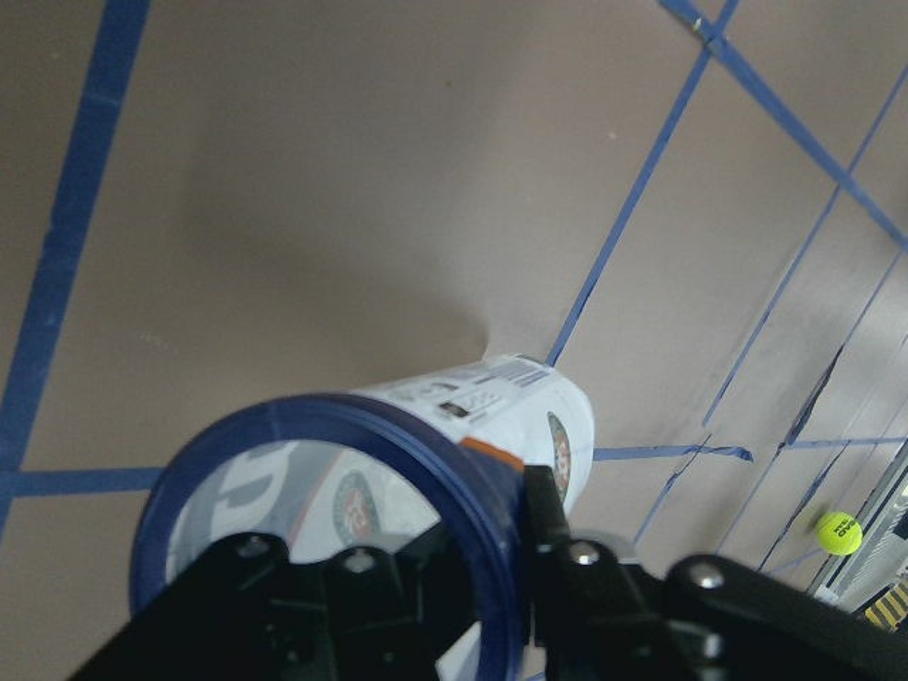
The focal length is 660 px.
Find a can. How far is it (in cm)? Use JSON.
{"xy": [329, 471], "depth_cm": 18.7}
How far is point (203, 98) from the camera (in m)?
0.189
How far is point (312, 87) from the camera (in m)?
0.208
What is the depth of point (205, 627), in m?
0.092
